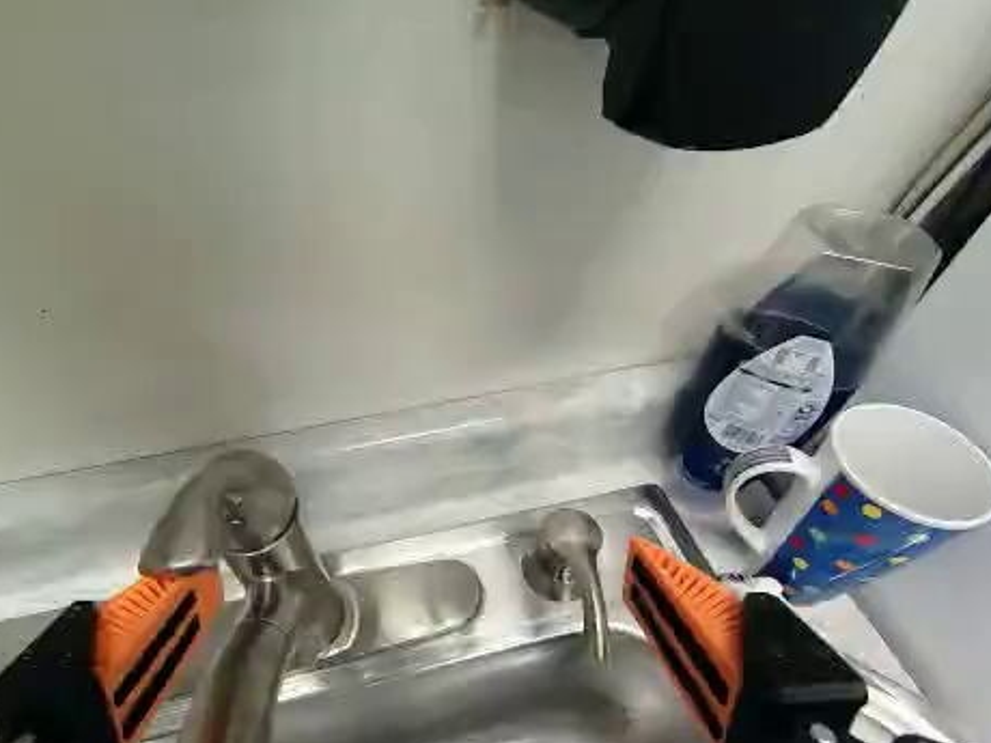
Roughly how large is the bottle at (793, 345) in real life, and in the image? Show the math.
True size ~ 20.9 cm
Edge pixels: (700, 485), (881, 215)
Apparent size = sqrt((881 - 700)**2 + (485 - 215)**2) = 325 px
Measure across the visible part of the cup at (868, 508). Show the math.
True size ~ 9.3 cm
Edge pixels: (831, 425), (894, 567)
Apparent size = sqrt((894 - 831)**2 + (567 - 425)**2) = 155 px
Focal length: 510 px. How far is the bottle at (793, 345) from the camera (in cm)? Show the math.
Distance = focal length * true size / apparent size = 510 * 20.9 / 325 = 32.8 cm
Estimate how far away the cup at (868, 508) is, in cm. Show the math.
Distance = focal length * true size / apparent size = 510 * 9.3 / 155 = 30.6 cm
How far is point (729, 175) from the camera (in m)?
0.290
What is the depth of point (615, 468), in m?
0.449
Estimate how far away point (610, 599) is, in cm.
38.8
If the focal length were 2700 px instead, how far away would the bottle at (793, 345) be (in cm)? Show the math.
Distance = focal length * true size / apparent size = 2700 * 20.9 / 325 = 173.6 cm
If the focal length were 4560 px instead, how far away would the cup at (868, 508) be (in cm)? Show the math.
Distance = focal length * true size / apparent size = 4560 * 9.3 / 155 = 273.6 cm
